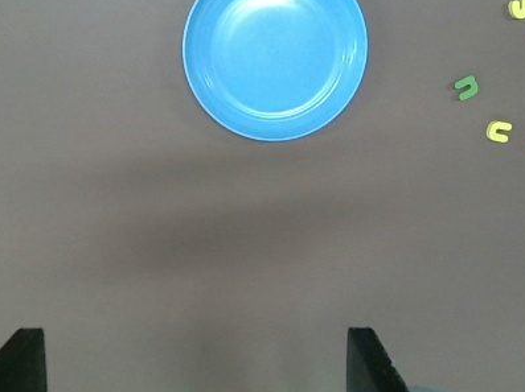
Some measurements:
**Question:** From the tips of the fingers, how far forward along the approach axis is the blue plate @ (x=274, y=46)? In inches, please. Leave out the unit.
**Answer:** 16.2

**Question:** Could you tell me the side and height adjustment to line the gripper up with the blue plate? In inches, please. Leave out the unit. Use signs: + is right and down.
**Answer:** (2.3, -5.3)

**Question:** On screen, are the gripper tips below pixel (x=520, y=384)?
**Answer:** no

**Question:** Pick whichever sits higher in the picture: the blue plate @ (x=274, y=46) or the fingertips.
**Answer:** the blue plate @ (x=274, y=46)

